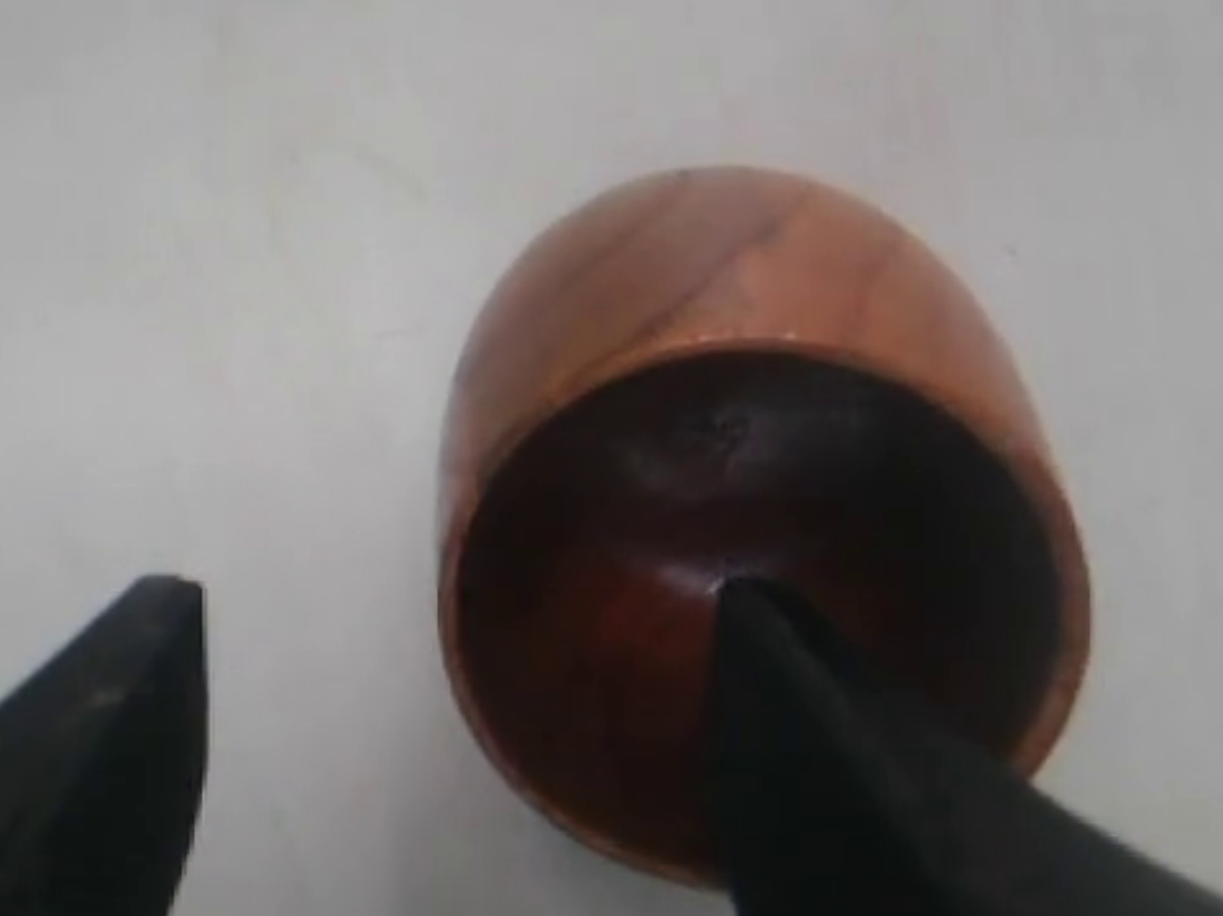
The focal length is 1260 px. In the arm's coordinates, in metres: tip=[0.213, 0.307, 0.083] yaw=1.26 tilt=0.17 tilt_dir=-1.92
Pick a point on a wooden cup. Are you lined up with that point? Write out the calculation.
Wooden cup: pixel (727, 413)
Spot straight below the gripper: (523, 454)
Offset right in the image ≈ 0.026 m
Offset up in the image ≈ 0.003 m
Image right, in the arm's axes = (cos(yaw), sin(yaw)) = (cos(1.26), sin(1.26)) = (0.306, 0.952)
Image up, in the arm's axes = (-sin(yaw), cos(yaw)) = (-0.952, 0.306)
Move = offset right × image right + offset up × image up = 0.026 × (0.306, 0.952) + 0.003 × (-0.952, 0.306) = (0.005, 0.026) m
Goal = tip + move = (0.213, 0.307) + (0.005, 0.026) = (0.218, 0.333) m
Distance to move = √(0.005² + 0.026²) = 0.026 m
Lined up (within 0.02 m)? 0.026 ≥ 0.02, so no
